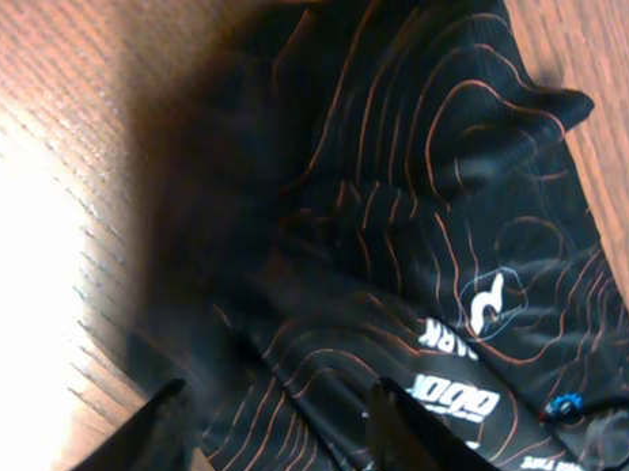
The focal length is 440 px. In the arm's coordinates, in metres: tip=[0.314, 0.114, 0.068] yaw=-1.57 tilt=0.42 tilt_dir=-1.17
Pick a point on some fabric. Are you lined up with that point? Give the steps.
Fabric: pixel (389, 253)
Spot straight below the gripper: (198, 275)
Error right in the image ≈ 0.073 m
Error up in the image ≈ 0.006 m
Image right, in the arm's axes = (cos(yaw), sin(yaw)) = (cos(-1.57), sin(-1.57)) = (0.001, -1.000)
Image up, in the arm's axes = (-sin(yaw), cos(yaw)) = (1.000, 0.001)
Move = error right × image right + error up × image up = 0.073 × (0.001, -1.000) + 0.006 × (1.000, 0.001) = (0.006, -0.073) m
New position = tip + move = (0.314, 0.114) + (0.006, -0.073) = (0.320, 0.041) m
Distance to move = √(0.006² + (-0.073)²) = 0.073 m
Lined up (within 0.02 m)? 0.073 ≥ 0.02, so no
